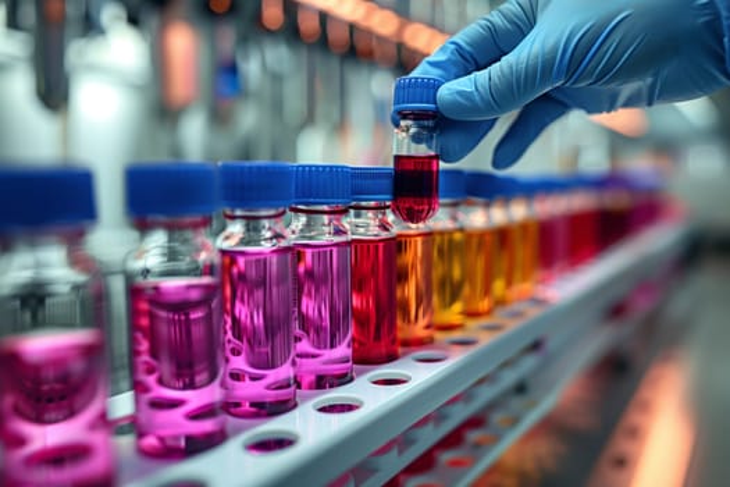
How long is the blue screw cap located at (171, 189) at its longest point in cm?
1.9cm
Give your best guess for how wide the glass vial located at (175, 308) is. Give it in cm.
1.9cm
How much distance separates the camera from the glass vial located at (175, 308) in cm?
18.9cm
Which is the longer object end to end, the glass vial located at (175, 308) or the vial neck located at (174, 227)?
the glass vial
